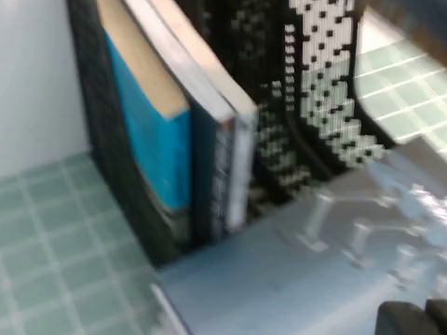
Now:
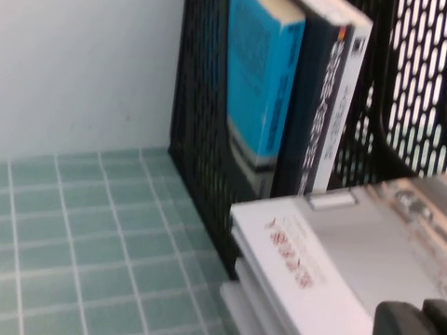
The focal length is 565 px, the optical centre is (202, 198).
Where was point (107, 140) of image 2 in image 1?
[25, 157]
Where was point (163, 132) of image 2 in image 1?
[80, 136]
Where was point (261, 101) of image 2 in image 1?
[162, 165]
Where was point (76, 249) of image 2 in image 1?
[16, 293]
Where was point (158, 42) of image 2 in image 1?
[53, 61]
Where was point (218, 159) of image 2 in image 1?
[136, 186]
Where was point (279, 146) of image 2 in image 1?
[189, 193]
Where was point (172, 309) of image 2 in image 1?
out of view
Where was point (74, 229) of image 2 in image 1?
[10, 270]
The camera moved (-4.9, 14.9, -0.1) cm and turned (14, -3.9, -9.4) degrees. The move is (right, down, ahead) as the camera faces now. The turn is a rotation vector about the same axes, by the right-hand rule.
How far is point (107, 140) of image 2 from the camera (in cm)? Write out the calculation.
Match in image 1: (25, 157)
Lens distortion: small
Without the rotation = (25, 157) rotated by (-14, 3.9, 9.4) degrees = (63, 270)
Parallax in y = 270 - 140 = 130 px
Pixels from centre = 270 - 198 = 72 px
Depth = (focal length * move down - pixels from centre * move ahead) / parallax = (565 * 14.9 - 72 * (-0.1)) / 130 = (8418.5 - (-7.2)) / 130 = 8425.7 / 130 = 64.8 cm
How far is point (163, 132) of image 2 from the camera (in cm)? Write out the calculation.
Match in image 1: (80, 136)
Lens distortion: small
Without the rotation = (80, 136) rotated by (-14, 3.9, 9.4) degrees = (120, 258)
Parallax in y = 258 - 132 = 126 px
Pixels from centre = 258 - 198 = 60 px
Depth = (focal length * move down - pixels from centre * move ahead) / parallax = (565 * 14.9 - 60 * (-0.1)) / 126 = (8418.5 - (-6)) / 126 = 8424.5 / 126 = 66.9 cm
